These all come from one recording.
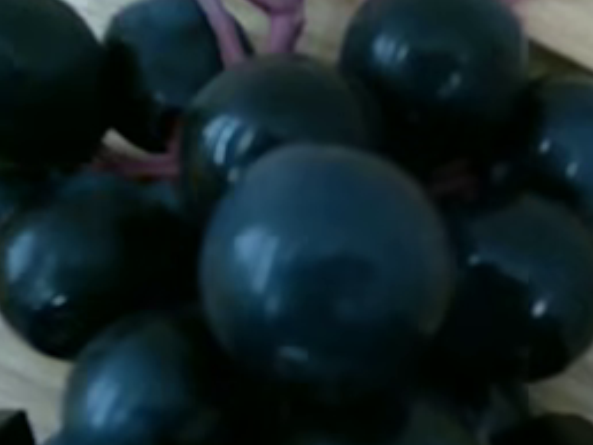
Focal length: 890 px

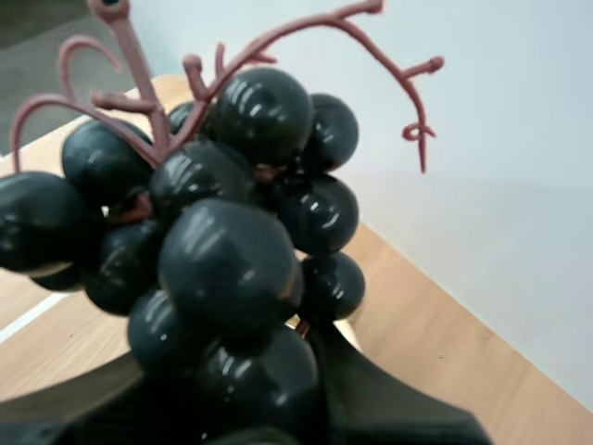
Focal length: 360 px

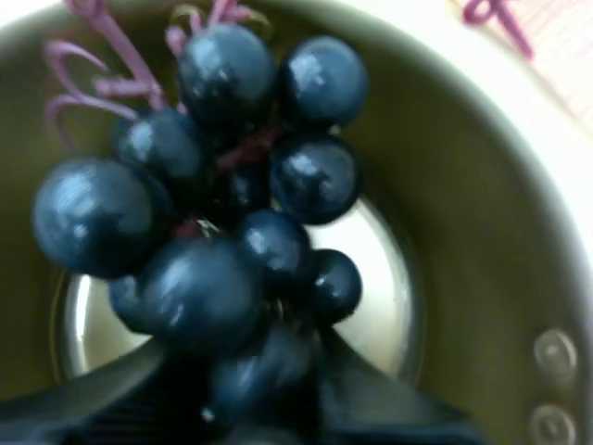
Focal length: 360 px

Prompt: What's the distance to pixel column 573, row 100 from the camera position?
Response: Around 0.144 meters.

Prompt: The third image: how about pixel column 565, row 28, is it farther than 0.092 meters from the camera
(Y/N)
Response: Y.

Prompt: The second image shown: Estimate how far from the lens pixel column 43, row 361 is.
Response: About 0.346 meters.

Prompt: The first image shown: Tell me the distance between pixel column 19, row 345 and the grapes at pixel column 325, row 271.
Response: That's roughly 0.086 meters.

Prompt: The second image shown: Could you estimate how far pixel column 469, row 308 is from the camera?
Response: That's 0.377 meters.

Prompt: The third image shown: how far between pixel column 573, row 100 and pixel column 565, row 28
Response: Looks like 0.032 meters.

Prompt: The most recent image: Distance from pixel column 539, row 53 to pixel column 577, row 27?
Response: It comes to 0.020 meters.

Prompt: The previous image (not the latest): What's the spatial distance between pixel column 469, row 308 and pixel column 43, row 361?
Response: approx 0.431 meters

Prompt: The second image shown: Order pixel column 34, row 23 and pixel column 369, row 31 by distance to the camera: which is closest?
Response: Pixel column 369, row 31, I think.

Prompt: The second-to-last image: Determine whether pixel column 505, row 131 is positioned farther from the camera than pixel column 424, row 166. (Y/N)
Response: N.

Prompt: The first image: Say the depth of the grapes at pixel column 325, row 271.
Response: 0.068 meters from the camera.

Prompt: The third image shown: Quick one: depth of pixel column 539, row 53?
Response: 0.147 meters or so.

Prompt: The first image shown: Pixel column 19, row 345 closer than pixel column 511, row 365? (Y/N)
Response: N.

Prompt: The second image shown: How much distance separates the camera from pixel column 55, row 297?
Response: Around 0.378 meters.

